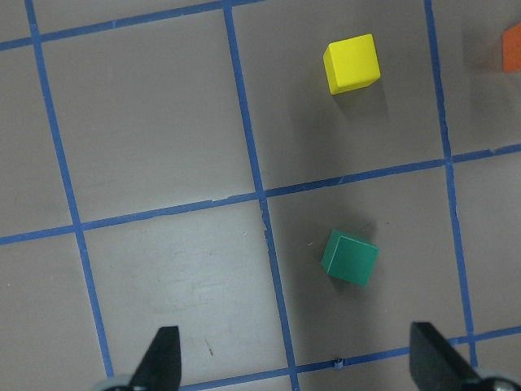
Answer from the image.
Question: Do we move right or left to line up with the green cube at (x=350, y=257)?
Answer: right

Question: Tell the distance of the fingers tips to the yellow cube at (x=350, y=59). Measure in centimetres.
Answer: 34.4 centimetres

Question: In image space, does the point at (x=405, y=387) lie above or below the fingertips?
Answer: below

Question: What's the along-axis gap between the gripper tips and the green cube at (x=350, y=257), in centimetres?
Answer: 27.4 centimetres

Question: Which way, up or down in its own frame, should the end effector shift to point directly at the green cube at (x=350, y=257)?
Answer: down

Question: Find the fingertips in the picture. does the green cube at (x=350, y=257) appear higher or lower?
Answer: higher

